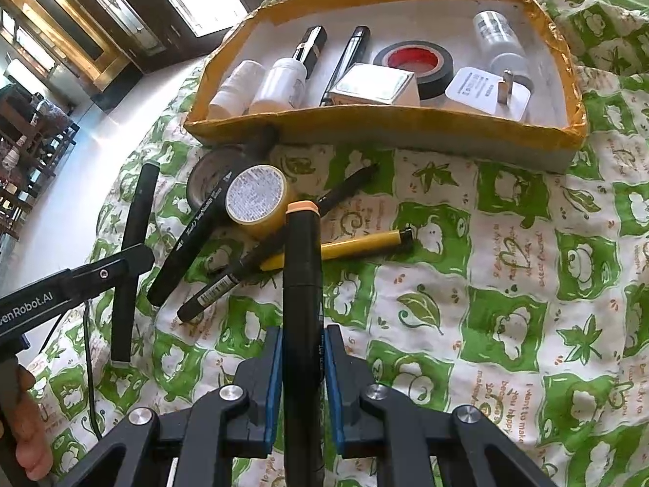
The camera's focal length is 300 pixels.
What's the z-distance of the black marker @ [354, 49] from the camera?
About 0.207 meters.
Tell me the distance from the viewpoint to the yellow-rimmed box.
About 0.271 meters.
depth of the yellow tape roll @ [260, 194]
About 0.172 meters.
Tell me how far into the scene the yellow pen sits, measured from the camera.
About 0.154 meters.
